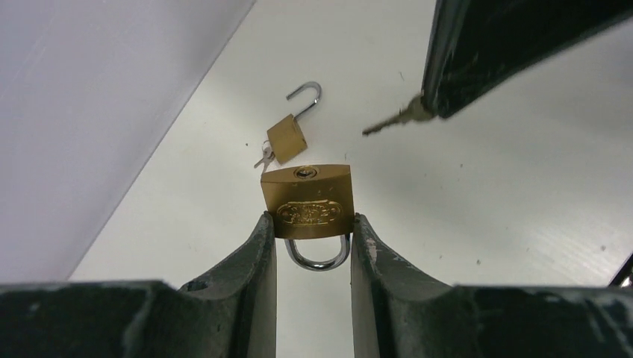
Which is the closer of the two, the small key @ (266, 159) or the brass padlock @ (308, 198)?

brass padlock

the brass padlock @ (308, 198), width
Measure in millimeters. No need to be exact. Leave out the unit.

37

